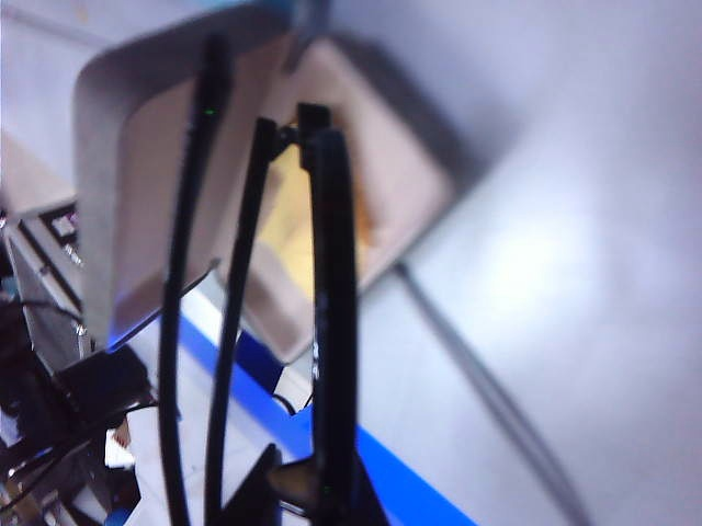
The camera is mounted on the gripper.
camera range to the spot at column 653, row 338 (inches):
5
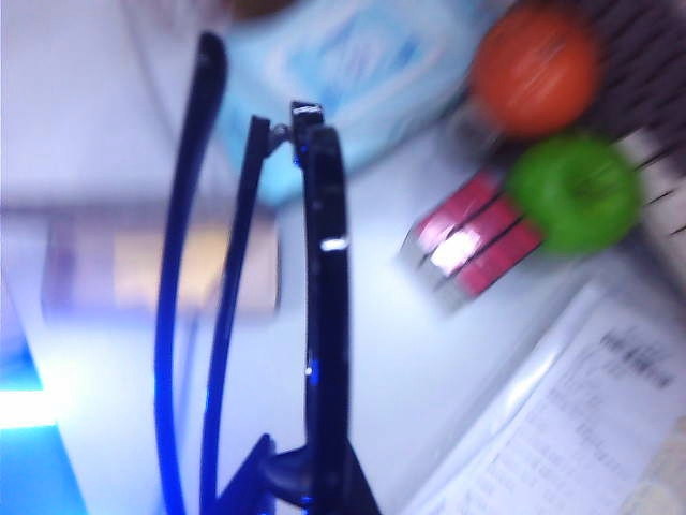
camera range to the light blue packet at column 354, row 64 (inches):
13
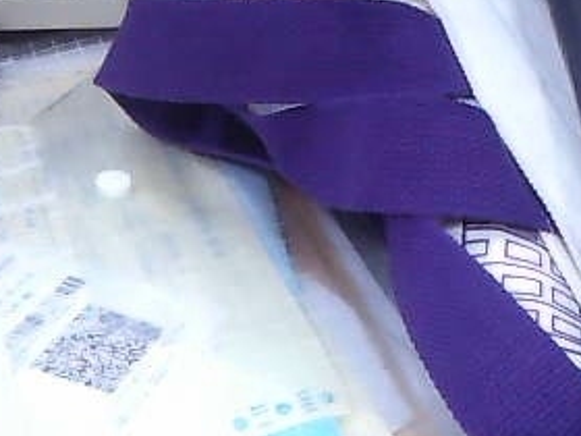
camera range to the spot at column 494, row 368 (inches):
9
